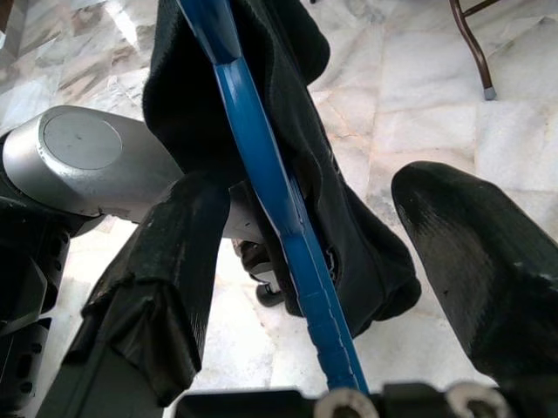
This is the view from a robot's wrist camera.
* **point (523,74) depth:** 33.1in
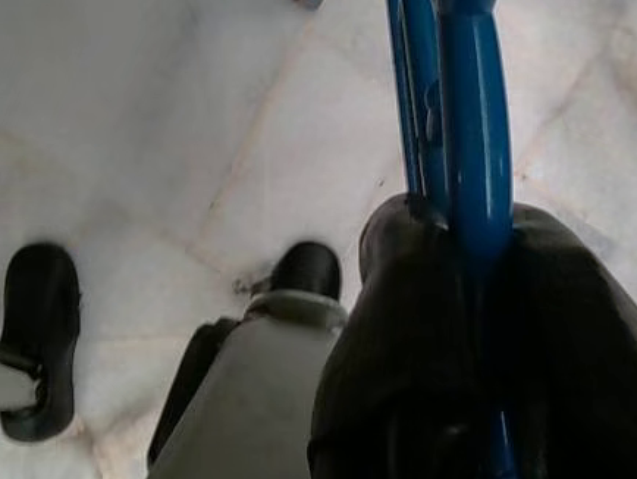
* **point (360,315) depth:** 2.7in
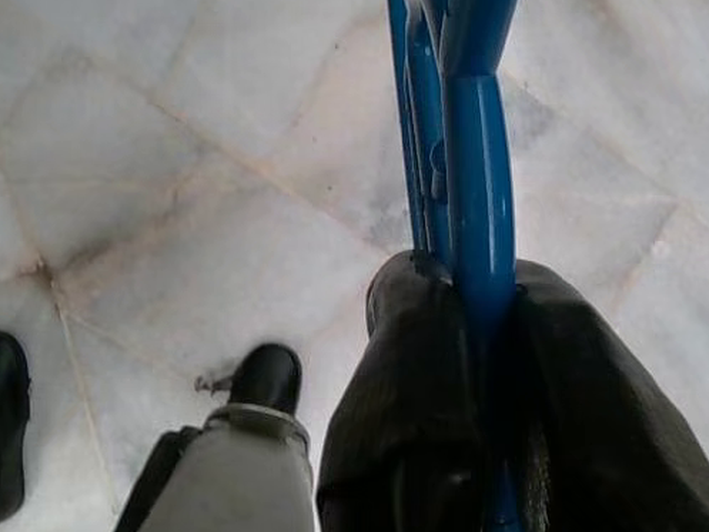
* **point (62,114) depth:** 24.8in
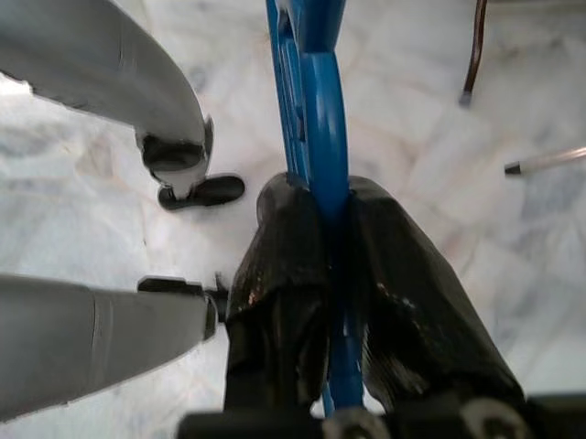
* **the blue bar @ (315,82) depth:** 2.9in
